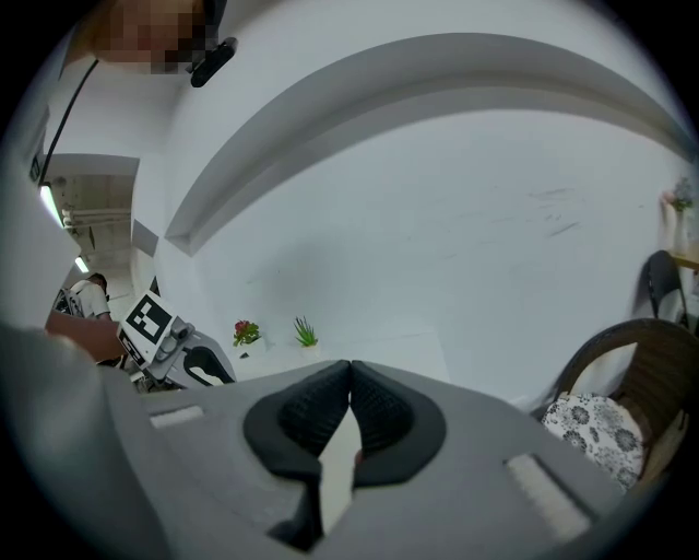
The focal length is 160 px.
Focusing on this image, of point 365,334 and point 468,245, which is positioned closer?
point 468,245

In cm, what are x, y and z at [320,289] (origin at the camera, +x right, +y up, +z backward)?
(-9.7, -3.2, -51.5)

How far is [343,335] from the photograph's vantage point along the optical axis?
520 mm

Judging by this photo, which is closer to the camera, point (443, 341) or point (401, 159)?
point (401, 159)

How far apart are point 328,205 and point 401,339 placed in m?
0.440

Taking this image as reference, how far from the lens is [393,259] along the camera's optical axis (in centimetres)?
42.5

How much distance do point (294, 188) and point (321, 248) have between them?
0.742 feet

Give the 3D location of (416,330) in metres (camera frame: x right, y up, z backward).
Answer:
(0.186, -0.147, -0.439)

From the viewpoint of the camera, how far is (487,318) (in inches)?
14.47

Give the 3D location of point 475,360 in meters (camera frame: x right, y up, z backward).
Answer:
(0.373, -0.244, -0.395)

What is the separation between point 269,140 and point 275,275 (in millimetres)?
481

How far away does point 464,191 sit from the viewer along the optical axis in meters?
0.334

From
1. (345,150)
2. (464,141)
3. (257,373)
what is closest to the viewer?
(464,141)

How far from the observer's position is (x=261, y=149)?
1.507 ft

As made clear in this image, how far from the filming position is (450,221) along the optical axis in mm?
360

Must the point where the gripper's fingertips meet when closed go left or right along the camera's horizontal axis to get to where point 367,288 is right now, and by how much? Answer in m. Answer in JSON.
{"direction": "right", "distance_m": 0.053}

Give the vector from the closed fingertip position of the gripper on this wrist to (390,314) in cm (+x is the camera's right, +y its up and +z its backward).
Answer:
(11.9, -4.7, -34.9)

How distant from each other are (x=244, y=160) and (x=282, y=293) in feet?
1.745

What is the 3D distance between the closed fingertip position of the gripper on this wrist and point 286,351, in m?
0.544

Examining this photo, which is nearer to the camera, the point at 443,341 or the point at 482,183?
the point at 482,183

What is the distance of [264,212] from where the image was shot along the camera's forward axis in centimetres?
53.9

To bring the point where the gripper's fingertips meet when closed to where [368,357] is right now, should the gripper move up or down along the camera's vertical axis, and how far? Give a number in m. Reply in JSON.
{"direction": "down", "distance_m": 0.149}

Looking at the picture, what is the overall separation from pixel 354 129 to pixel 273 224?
40.5cm

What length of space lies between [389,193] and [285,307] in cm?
51.1

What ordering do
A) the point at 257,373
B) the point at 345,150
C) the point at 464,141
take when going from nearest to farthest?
the point at 464,141, the point at 345,150, the point at 257,373

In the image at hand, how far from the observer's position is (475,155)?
0.302 meters

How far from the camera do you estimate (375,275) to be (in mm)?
450
